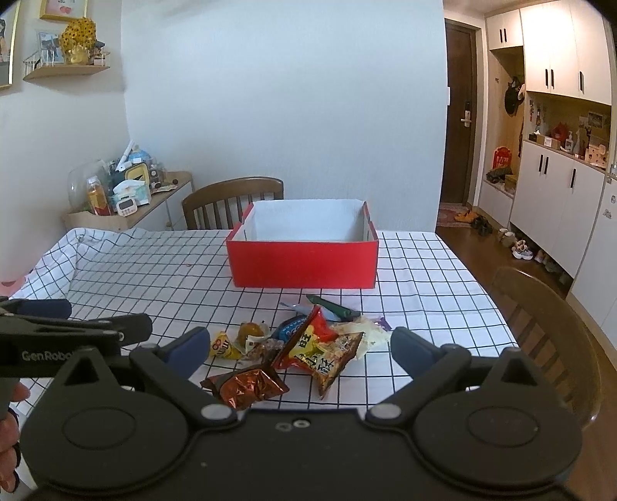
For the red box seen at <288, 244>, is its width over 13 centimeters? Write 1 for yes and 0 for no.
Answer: 1
